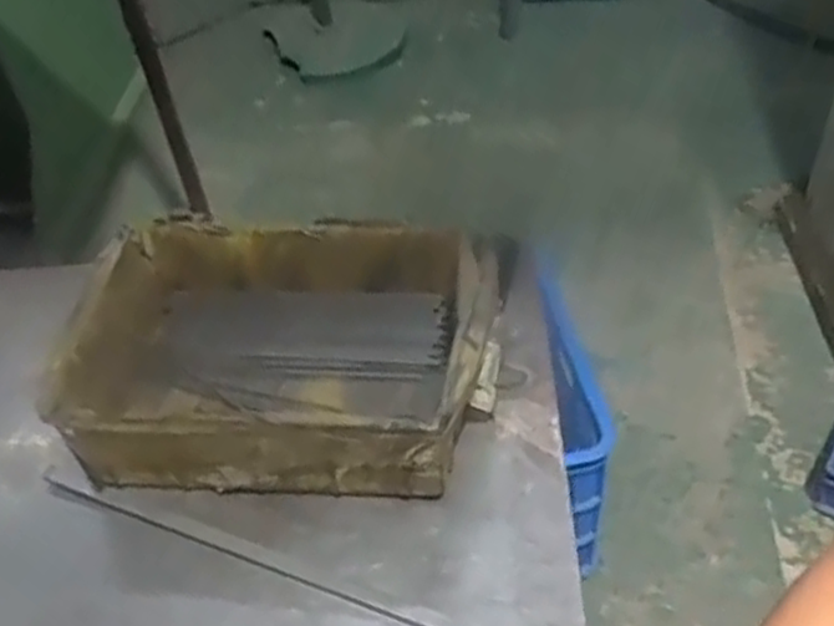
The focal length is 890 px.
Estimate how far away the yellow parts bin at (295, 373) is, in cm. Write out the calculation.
Edge pixels: (50, 352), (481, 370)
Real span ≈ 28.1 cm
Span in pixels = √((481 − 50)² + (370 − 352)²) = 431 px
Depth = focal length × real span / span in pixels = 890 × 28.1 / 431 = 58.0 cm
